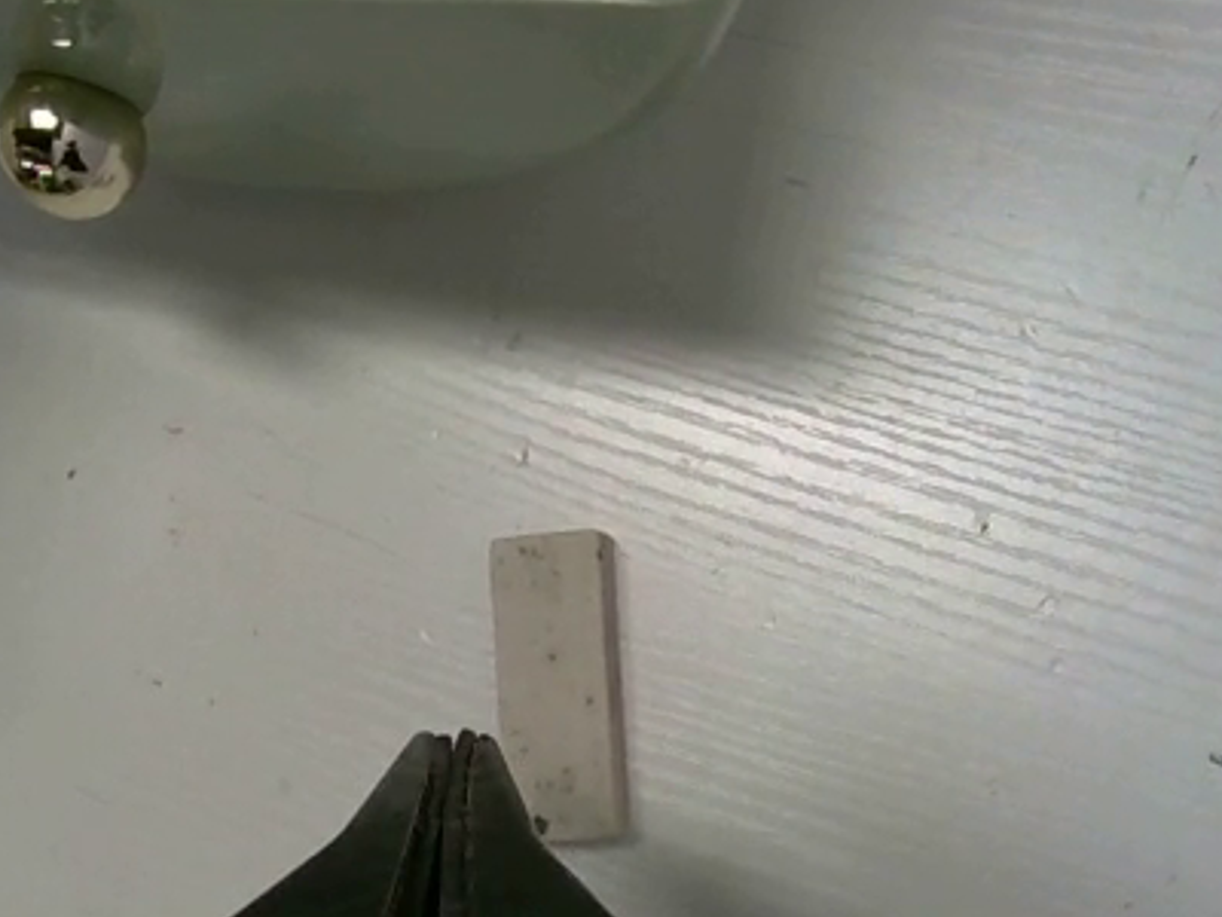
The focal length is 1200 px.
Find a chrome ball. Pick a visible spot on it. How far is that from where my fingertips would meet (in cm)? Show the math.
Where the fingertips would meet: at (454, 763), depth ≈ 14.9 cm
Chrome ball: at (71, 151), depth ≈ 18.2 cm
Ahead = object depth - fingertip depth = 18.2 - 14.9 = 3.3 cm
Right of the fingertips ≈ -6.0 cm
Down from the fingertips ≈ -9.0 cm
Distance = sqrt(ahead^2 + right^2 + down^2) = sqrt(3.3^2 + (-6.0)^2 + (-9.0)^2) = 11.3 cm
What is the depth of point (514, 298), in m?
0.226
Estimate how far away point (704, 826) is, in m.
0.211
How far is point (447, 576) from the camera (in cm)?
22.8
